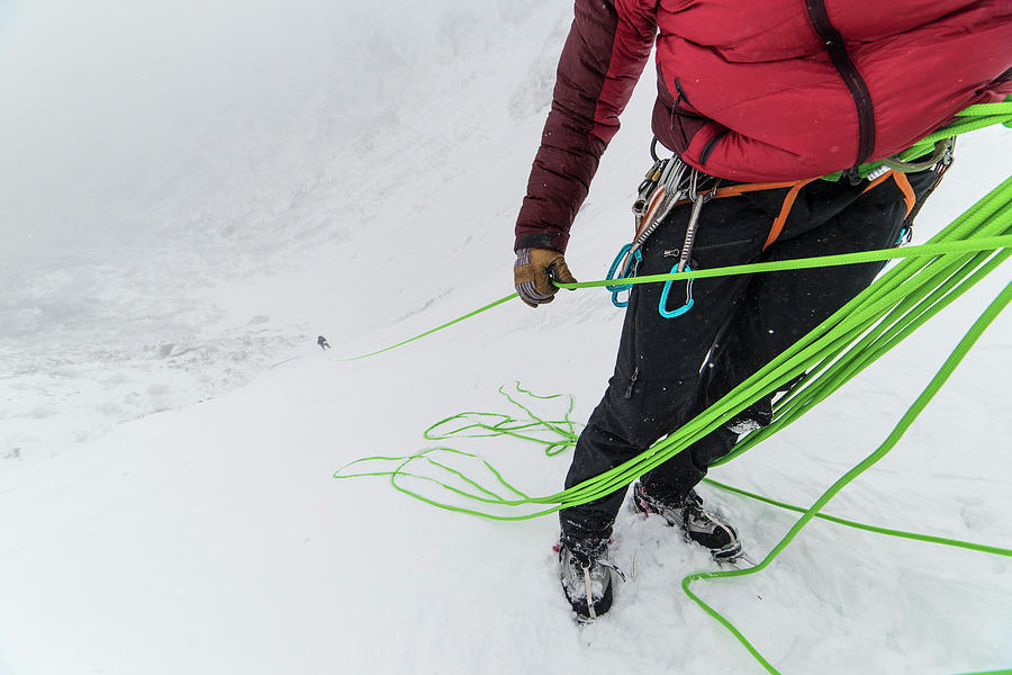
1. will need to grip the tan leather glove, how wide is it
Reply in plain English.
Around 9.7cm across.
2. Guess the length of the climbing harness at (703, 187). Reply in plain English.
52.0cm, roughly.
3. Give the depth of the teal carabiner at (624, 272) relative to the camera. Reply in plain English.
That's 85.7cm.
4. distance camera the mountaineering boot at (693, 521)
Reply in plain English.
It's roughly 97.8cm from the lens.
